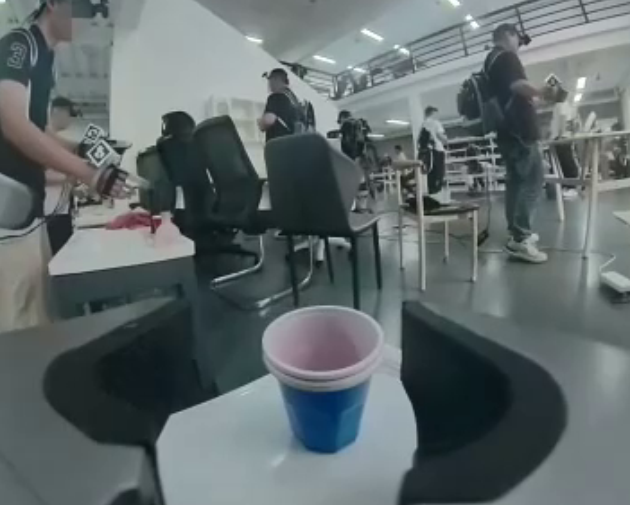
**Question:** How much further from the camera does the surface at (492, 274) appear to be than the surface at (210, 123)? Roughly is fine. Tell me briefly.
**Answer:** It's 0.3 meters deeper.

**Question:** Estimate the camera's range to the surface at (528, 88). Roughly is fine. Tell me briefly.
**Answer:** Estimated at 1.2 meters.

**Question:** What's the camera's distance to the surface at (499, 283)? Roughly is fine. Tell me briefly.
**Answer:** That's 1.4 meters.

